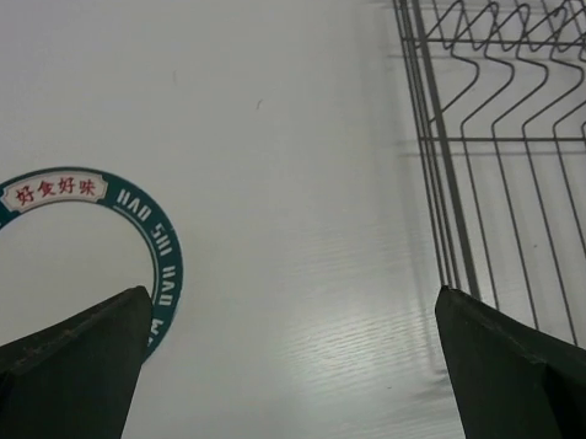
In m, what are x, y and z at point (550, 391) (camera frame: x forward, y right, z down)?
(0.077, 0.043, 0.029)

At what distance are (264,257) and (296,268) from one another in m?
0.027

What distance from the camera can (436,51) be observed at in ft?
1.591

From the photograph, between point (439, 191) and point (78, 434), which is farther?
point (439, 191)

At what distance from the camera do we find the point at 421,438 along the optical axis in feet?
1.143

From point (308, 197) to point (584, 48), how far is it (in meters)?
0.350

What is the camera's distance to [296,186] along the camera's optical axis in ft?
1.365

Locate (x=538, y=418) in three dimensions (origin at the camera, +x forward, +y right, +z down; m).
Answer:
(0.082, 0.044, 0.035)

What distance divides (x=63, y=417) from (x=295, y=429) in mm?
274

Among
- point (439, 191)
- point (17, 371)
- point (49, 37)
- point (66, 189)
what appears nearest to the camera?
point (17, 371)

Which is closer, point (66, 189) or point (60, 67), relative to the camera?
point (66, 189)

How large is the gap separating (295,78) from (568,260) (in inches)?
11.70

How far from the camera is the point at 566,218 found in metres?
0.428

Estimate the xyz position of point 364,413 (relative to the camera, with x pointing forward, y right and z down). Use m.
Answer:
(0.352, 0.053, 0.145)

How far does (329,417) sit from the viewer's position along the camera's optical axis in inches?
13.74

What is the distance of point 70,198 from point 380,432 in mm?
303

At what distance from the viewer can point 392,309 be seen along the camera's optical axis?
38.3cm

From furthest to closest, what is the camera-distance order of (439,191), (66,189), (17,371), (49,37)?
(49,37) > (439,191) > (66,189) > (17,371)

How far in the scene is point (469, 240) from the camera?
410 mm

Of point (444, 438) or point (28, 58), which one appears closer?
point (444, 438)

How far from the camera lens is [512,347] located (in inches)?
3.64

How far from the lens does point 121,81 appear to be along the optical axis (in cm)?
44.0

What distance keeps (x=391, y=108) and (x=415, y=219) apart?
0.112 meters
